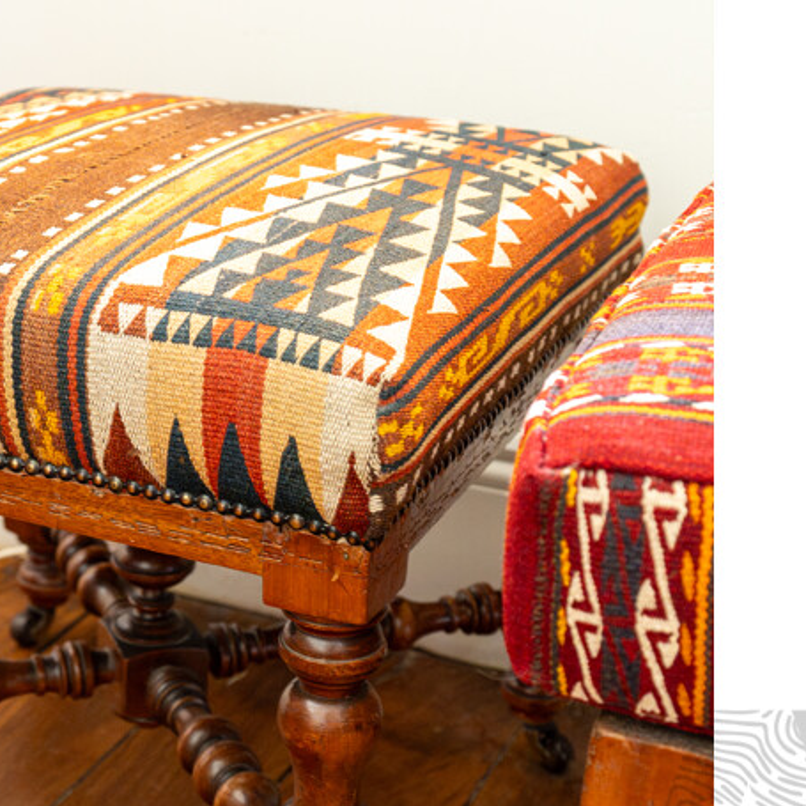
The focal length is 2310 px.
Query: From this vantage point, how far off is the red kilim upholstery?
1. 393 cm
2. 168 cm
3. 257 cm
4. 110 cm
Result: 4
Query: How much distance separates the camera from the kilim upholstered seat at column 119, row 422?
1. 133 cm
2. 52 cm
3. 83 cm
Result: 1
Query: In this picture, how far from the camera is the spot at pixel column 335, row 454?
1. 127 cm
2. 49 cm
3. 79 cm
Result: 1
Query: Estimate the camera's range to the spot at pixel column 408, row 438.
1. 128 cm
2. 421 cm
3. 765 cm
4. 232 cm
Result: 1
